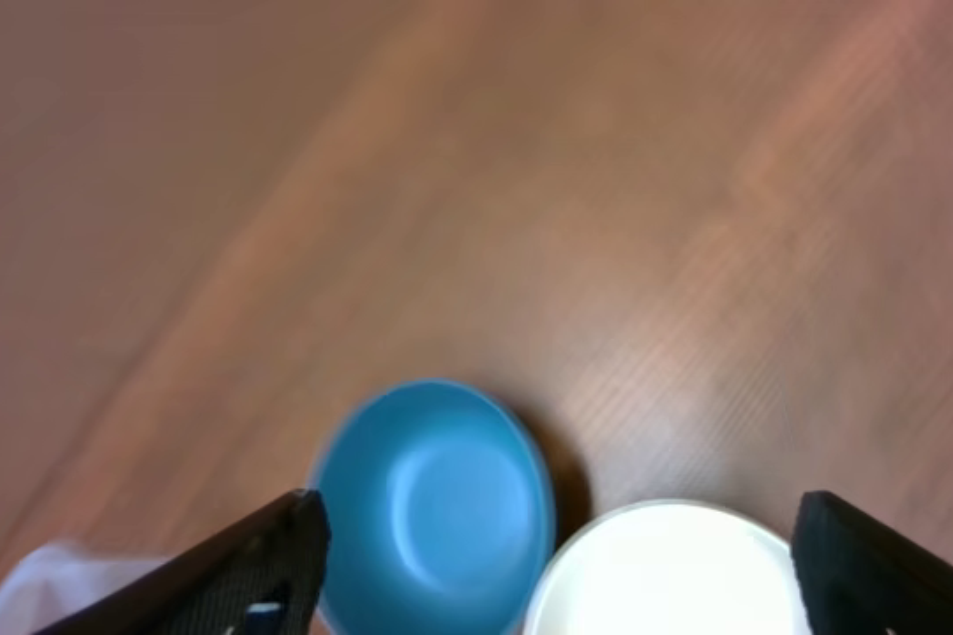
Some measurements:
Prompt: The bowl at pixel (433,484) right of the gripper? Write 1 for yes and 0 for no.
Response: 0

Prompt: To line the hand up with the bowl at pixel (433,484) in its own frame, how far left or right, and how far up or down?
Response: 8.7 cm to the left; 21.1 cm down

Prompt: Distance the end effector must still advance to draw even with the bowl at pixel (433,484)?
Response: 25.3 cm

